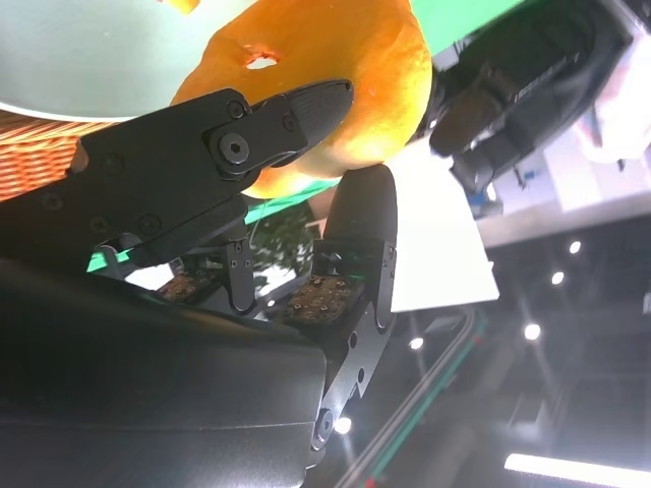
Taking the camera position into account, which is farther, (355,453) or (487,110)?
(355,453)

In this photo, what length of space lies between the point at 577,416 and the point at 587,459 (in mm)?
321

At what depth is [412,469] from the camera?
9.492 ft

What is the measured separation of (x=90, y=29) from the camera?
19.8 cm

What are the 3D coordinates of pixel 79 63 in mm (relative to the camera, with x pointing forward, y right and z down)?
(194, -125, -89)

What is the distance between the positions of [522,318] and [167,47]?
4.100 m

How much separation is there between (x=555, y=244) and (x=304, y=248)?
2.722 meters

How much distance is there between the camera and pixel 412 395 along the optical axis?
3.600 meters

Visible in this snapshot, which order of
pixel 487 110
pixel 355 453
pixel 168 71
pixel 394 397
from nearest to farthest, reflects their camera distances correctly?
pixel 487 110 < pixel 168 71 < pixel 355 453 < pixel 394 397

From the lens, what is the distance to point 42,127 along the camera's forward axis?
0.195m

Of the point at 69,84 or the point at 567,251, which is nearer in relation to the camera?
the point at 69,84

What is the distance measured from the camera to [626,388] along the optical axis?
8.790ft

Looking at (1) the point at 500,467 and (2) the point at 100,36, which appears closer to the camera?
(2) the point at 100,36

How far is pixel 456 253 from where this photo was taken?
2662 mm

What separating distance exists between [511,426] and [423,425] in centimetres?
70.2

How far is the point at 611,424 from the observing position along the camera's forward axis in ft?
8.282

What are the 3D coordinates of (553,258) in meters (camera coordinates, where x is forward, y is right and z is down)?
(4.050, 2.301, 0.159)

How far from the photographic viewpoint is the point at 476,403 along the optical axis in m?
3.193

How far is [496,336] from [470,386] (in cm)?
63.8

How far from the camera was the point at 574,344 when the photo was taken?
320.4 cm

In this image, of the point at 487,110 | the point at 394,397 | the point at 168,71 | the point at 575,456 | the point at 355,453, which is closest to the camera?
the point at 487,110

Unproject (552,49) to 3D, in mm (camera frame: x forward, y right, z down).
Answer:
(184, 105, -92)

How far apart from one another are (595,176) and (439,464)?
9.044ft
